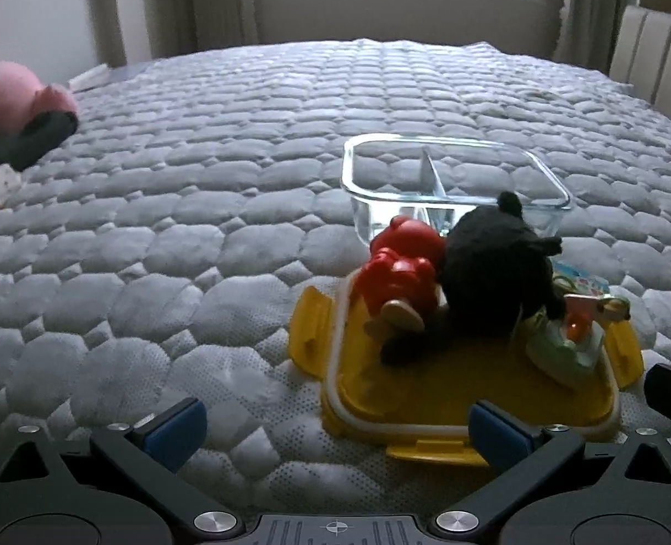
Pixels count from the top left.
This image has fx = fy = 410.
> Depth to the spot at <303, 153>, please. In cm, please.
It's roughly 48.2 centimeters from the lens.
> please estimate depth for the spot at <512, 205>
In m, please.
Estimated at 0.241 meters.
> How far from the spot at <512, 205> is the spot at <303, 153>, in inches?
It comes to 11.8 inches.
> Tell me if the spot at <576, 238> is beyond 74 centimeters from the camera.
No
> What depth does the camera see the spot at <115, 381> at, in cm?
The depth is 23.1 centimeters.
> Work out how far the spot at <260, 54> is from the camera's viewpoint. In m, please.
Maybe 1.106 meters.
